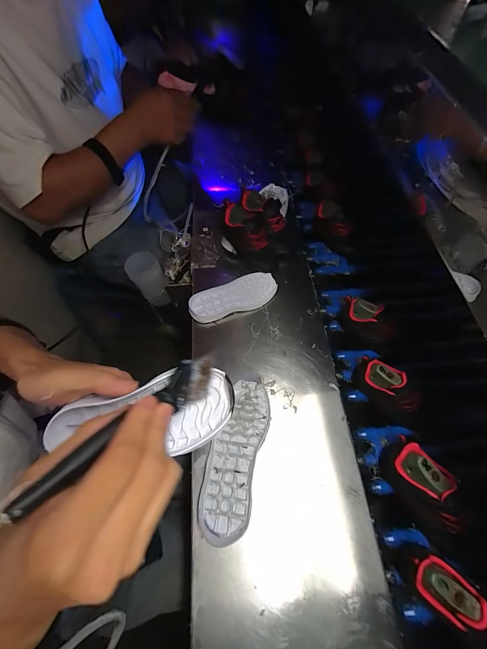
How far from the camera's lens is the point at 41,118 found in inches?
19.82

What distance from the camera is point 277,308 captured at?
0.53m

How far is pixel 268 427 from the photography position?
0.42m

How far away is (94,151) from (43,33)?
19.7 cm

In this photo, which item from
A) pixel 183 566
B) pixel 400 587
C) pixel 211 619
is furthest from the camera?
pixel 183 566

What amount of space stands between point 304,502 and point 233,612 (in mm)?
147

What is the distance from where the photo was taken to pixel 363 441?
0.45 metres

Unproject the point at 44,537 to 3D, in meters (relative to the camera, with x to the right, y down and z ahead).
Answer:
(-0.089, 0.095, 0.125)

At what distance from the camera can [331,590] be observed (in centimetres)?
33.3

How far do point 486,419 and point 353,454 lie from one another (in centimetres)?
26.0

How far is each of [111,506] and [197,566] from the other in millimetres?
297

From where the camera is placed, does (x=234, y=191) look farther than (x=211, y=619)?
Yes

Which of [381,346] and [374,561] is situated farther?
[381,346]

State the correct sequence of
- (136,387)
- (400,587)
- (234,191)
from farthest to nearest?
1. (234,191)
2. (400,587)
3. (136,387)

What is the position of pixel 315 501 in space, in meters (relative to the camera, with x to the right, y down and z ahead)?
(0.102, 0.246, 0.383)

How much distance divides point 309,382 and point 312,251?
0.33 m

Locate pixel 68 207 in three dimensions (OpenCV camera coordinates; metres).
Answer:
(-0.357, -0.241, 0.572)

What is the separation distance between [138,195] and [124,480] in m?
0.82

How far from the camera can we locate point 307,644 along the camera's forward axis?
1.030 ft

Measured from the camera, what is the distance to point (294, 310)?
0.53 m

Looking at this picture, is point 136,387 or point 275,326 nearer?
point 136,387

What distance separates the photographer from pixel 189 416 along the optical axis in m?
0.24

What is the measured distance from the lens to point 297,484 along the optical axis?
0.40 m
